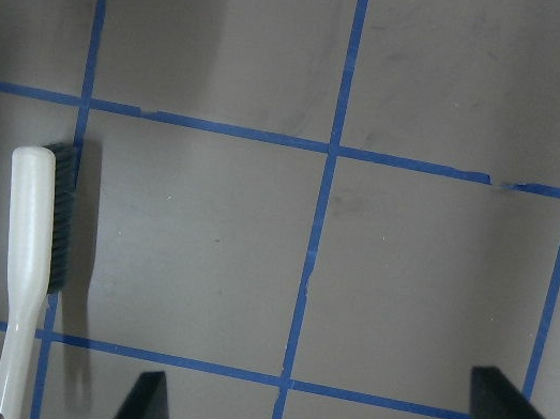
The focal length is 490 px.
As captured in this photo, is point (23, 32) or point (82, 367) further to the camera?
point (82, 367)

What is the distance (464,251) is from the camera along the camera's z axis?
1.577ft

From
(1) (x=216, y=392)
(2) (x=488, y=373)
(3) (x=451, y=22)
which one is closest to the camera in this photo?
(2) (x=488, y=373)

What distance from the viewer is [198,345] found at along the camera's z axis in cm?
50.1

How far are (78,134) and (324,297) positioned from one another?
290 mm

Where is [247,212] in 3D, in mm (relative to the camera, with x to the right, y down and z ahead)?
(-31, 3, 485)

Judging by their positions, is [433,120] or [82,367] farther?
[82,367]

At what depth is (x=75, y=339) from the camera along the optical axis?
50.6 centimetres

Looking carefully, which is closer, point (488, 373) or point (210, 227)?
point (488, 373)

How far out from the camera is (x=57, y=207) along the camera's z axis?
477 mm

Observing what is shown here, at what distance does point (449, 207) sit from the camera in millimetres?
477

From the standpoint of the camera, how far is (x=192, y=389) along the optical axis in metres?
0.506

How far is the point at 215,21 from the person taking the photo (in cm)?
46.7

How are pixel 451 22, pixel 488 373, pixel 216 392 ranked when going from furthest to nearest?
pixel 216 392
pixel 451 22
pixel 488 373

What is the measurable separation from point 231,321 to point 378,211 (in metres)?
0.182

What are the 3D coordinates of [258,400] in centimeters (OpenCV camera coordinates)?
(-2.2, 19.3, 50.5)

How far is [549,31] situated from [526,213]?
172 mm

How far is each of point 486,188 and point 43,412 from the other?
50.0 cm

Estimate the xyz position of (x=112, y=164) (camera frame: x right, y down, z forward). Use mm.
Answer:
(-163, -45, 485)

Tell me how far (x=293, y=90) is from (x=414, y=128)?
0.398ft

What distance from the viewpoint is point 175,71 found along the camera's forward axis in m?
0.473

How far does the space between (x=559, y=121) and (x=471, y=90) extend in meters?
0.088

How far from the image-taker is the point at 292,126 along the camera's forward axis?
475 mm
